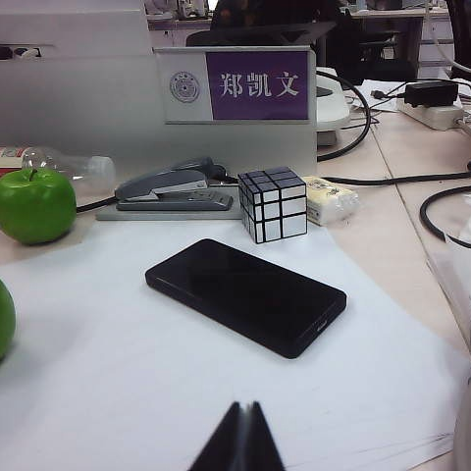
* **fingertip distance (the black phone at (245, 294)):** 27.2 cm
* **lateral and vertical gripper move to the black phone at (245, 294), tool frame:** 2.9 cm to the left and 15.2 cm down
